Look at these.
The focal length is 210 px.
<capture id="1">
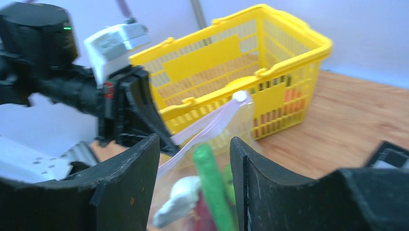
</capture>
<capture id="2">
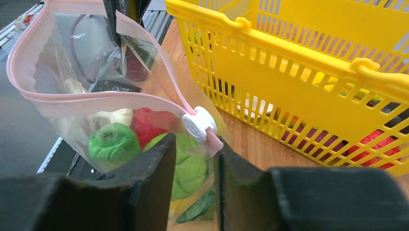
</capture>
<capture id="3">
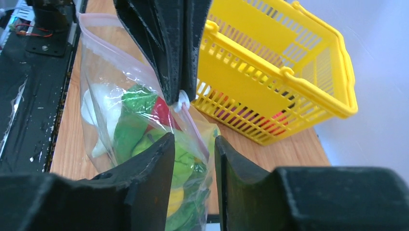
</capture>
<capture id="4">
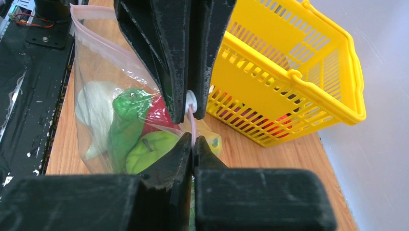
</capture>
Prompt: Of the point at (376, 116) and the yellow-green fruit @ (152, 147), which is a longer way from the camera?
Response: point at (376, 116)

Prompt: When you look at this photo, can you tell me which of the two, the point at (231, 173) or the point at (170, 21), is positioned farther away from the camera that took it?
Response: point at (170, 21)

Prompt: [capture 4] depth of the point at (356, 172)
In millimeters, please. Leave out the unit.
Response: 574

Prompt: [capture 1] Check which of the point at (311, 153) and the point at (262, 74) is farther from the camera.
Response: point at (311, 153)

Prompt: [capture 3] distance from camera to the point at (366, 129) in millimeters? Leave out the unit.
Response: 558

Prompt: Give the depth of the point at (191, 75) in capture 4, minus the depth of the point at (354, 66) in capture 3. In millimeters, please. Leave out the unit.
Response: -474

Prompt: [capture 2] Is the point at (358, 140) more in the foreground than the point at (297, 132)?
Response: yep

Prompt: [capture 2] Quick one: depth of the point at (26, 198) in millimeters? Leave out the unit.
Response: 31

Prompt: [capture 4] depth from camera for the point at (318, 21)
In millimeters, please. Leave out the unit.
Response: 521

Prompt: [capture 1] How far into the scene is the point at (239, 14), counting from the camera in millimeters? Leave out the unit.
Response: 600

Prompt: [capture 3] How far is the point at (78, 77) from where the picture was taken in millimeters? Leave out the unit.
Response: 463

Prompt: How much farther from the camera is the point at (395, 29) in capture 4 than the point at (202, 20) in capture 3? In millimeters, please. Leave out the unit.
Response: 402

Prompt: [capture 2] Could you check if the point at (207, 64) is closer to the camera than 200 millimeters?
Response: nope

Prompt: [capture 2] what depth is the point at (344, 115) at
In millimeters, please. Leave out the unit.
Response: 274

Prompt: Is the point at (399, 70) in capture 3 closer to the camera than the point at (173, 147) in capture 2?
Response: nope

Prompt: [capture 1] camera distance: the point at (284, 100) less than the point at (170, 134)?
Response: nope

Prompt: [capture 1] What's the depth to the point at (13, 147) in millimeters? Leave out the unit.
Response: 426

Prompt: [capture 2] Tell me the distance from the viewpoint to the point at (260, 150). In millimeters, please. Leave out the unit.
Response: 422

